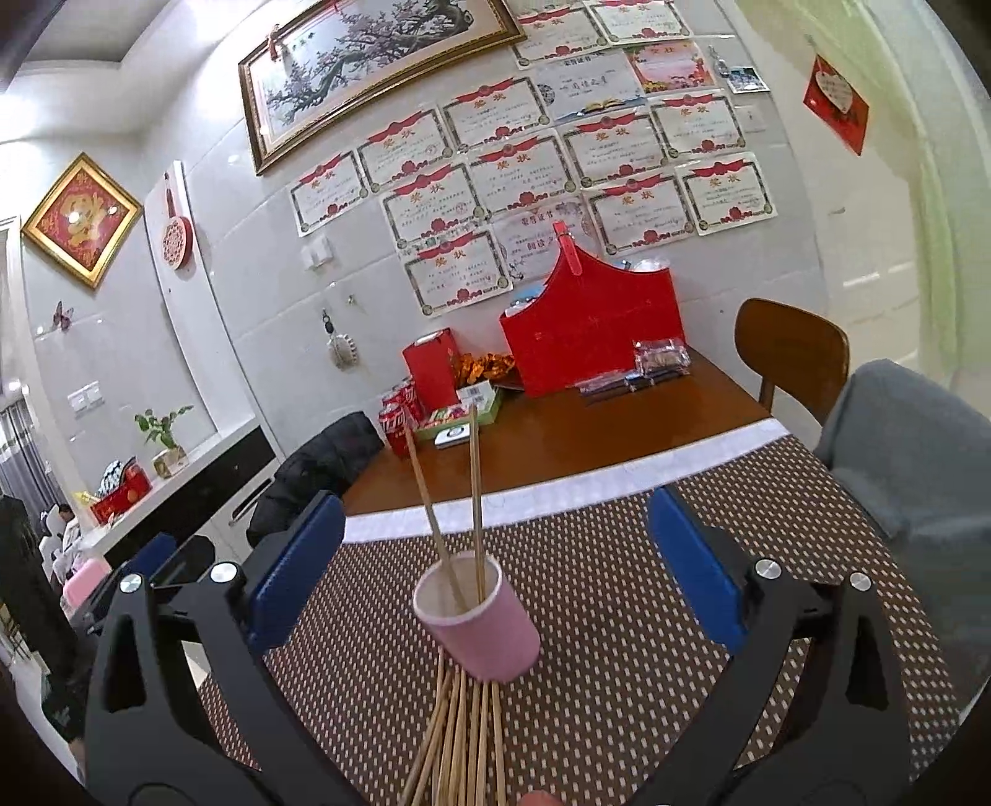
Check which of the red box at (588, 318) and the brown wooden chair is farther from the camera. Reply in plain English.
Farther: the red box
